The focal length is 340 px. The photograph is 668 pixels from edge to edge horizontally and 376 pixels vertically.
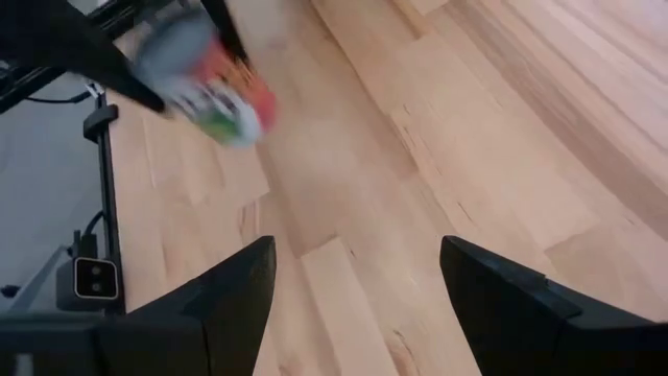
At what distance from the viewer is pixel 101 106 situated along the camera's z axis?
50.4 cm

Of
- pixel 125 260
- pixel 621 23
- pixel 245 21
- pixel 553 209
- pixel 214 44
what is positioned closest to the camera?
pixel 214 44

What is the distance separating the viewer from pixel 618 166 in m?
0.258

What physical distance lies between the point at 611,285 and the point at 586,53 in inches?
7.93

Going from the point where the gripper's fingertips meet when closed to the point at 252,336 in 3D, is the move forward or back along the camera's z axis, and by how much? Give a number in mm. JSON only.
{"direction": "back", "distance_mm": 27}

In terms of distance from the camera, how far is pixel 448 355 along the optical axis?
24.7 centimetres

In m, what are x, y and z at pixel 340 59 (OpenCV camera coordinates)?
(0.011, -0.150, 0.387)

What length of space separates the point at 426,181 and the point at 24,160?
1.942 ft

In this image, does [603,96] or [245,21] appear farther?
[245,21]

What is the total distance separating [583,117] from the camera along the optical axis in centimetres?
27.9

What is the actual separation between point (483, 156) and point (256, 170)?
0.225 meters

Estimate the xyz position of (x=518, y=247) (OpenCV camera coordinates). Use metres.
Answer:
(0.143, 0.043, 0.259)

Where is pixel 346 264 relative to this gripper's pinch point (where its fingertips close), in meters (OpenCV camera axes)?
(0.002, 0.046, 0.187)

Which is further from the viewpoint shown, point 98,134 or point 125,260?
point 98,134

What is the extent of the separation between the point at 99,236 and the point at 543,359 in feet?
1.506

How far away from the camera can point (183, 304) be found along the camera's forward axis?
63 millimetres

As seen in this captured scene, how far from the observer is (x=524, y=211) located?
26.7 centimetres

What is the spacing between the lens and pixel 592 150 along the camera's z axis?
0.879 feet

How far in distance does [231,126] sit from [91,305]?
242 millimetres

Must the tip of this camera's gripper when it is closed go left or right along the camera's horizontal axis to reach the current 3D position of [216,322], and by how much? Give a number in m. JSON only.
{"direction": "left", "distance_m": 0.032}

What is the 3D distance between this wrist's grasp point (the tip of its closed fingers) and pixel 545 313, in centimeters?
5.5

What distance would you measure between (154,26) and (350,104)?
0.650 ft

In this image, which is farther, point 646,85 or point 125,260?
point 125,260

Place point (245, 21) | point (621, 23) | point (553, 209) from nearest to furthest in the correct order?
point (553, 209)
point (621, 23)
point (245, 21)

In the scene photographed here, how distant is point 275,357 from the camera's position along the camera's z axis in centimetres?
28.6

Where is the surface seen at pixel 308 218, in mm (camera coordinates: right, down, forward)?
(-22, 27, 324)

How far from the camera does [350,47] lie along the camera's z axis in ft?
1.276
